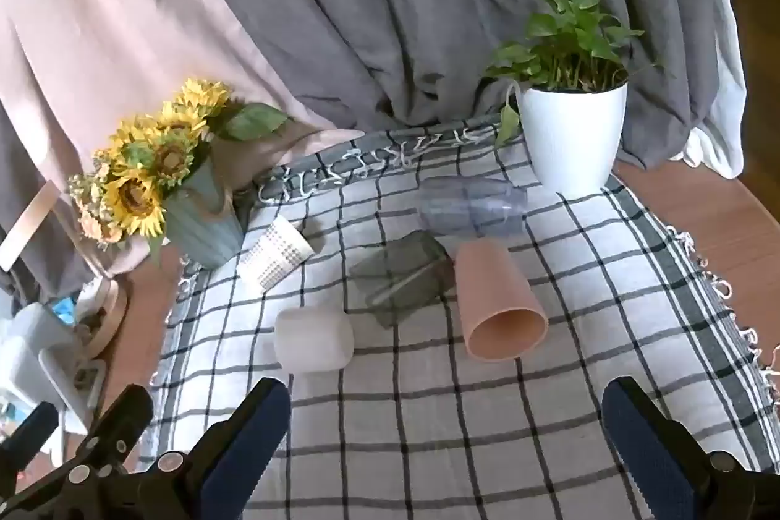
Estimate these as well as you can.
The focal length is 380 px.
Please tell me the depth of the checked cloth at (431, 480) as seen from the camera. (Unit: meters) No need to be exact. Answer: 0.29 m.
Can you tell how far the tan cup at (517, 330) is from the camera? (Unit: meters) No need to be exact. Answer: 0.35 m.
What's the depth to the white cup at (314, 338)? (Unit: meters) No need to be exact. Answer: 0.34 m.
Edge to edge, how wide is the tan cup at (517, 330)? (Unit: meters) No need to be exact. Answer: 0.06 m.
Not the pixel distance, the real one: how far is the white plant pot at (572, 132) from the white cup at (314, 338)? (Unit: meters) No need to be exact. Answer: 0.35 m.
